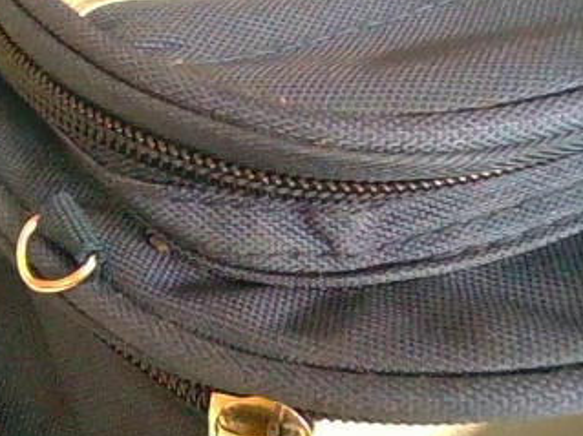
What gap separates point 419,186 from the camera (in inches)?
3.64

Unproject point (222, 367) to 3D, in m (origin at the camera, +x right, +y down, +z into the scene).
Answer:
(-0.009, 0.019, 0.093)

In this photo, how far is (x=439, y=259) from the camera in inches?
3.84

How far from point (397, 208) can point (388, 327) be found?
0.052ft

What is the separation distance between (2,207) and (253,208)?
0.041 metres

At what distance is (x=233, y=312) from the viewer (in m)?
0.094

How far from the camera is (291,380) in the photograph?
92 mm

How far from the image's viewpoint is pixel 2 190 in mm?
108

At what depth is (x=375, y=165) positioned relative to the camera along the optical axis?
0.292 feet

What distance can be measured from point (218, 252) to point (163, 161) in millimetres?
14

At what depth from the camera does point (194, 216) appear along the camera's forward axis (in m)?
0.094

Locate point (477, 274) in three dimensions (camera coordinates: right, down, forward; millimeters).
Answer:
(26, 8, 102)

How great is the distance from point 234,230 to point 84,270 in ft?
0.072

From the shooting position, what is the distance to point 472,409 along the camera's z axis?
0.092m

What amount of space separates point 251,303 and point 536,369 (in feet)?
0.125

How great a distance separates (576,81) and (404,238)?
3.0 cm

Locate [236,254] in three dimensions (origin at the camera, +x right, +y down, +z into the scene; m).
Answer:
(-0.007, 0.005, 0.093)

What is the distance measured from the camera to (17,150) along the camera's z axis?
4.30 inches
